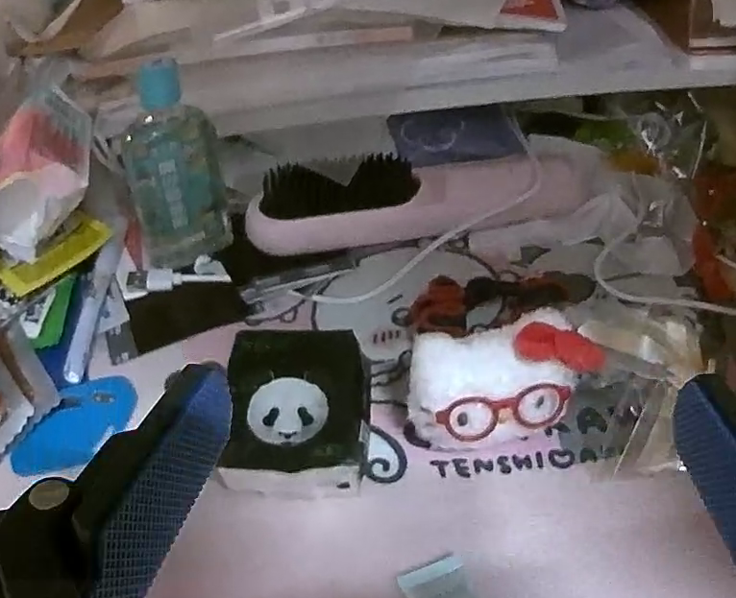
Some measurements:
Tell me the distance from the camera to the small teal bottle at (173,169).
29.5cm
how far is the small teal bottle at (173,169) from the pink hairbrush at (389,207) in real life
11.7cm
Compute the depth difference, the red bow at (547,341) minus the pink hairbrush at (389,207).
-9.6cm
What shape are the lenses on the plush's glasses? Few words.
Roughly round
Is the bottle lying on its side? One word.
No
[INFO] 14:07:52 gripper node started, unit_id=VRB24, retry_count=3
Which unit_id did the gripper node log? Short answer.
VRB24
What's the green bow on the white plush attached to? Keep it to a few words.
The bow is red, on its head
